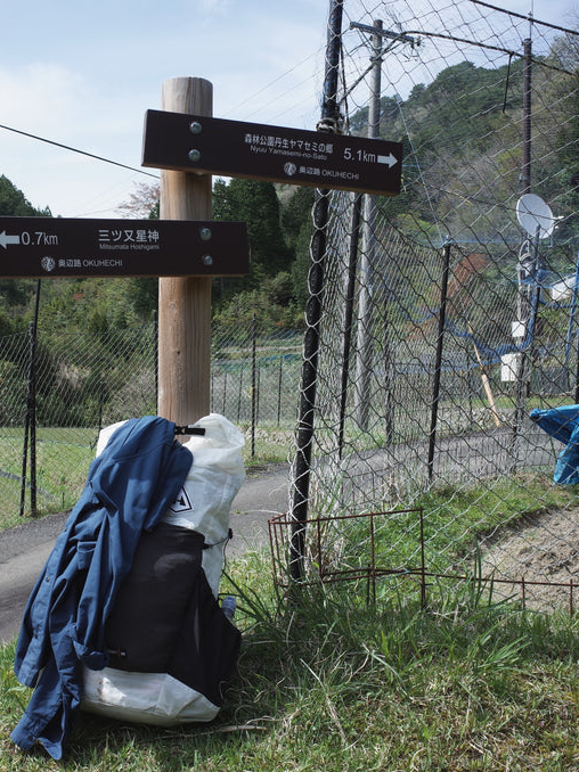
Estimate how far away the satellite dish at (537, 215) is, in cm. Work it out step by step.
Edges: (534, 194), (534, 238)
Physical span ≈ 23.7 cm
Span in the image = 238 - 194 = 44 px
Focal length ≈ 800 px
Distance = focal length · physical span / span in the image = 800 · 23.7 / 44 = 430.9 cm
